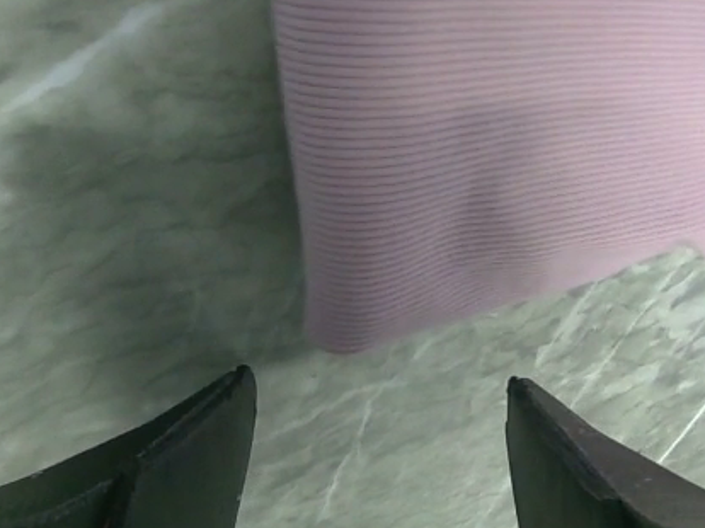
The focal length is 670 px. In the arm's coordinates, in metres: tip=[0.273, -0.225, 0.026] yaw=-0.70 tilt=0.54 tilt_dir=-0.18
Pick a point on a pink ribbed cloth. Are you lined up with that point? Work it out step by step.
Pink ribbed cloth: at (545, 91)
Spot straight below the gripper: (348, 346)
Gap right in the picture ≈ 0.037 m
Gap up in the picture ≈ 0.061 m
Picture right, in the arm's axes = (cos(yaw), sin(yaw)) = (cos(-0.70), sin(-0.70)) = (0.765, -0.644)
Picture up, in the arm's axes = (-sin(yaw), cos(yaw)) = (0.644, 0.765)
Move = gap right × picture right + gap up × picture up = 0.037 × (0.765, -0.644) + 0.061 × (0.644, 0.765) = (0.068, 0.023) m
Goal = tip + move = (0.273, -0.225) + (0.068, 0.023) = (0.341, -0.202) m
Distance to move = √(0.068² + 0.023²) = 0.072 m
Lined up (within 0.02 m)? 0.072 ≥ 0.02, so no
